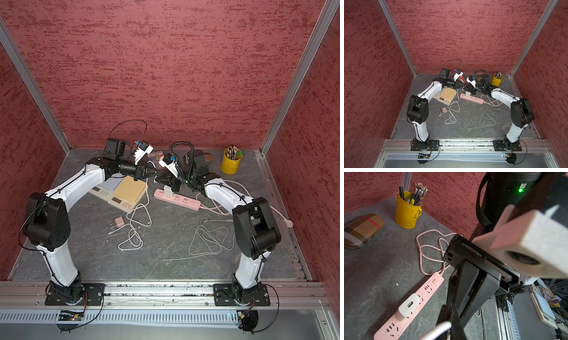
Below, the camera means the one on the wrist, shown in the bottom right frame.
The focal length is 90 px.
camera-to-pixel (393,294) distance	263 mm.
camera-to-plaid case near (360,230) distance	271 mm.
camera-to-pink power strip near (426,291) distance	297 mm.
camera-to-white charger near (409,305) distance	199 mm.
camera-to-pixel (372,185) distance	370 mm.
